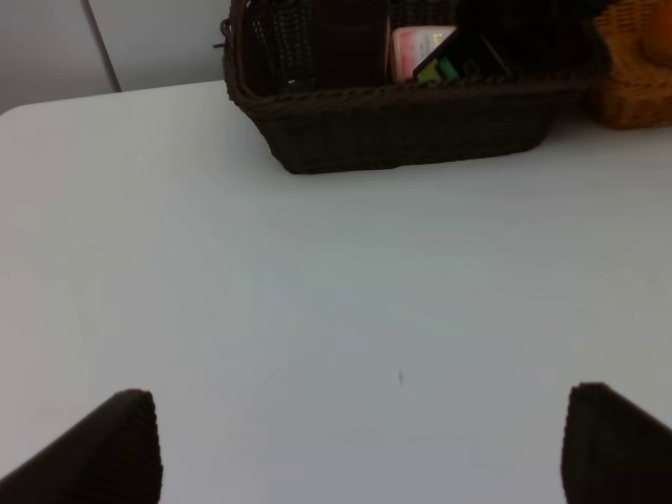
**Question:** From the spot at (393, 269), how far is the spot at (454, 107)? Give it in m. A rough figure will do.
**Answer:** Around 0.11 m, point to point.

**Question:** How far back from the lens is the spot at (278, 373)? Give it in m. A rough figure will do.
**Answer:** Roughly 0.36 m.

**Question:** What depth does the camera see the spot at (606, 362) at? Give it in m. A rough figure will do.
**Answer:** I'd estimate 0.36 m.

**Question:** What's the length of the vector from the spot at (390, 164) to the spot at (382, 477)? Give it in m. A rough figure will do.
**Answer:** My estimate is 0.23 m.

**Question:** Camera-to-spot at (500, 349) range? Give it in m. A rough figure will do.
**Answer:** Roughly 0.37 m from the viewpoint.

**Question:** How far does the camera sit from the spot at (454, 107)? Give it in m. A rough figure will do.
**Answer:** It's about 0.42 m away.

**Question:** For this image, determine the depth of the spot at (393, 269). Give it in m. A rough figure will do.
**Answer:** It's roughly 0.41 m from the lens.

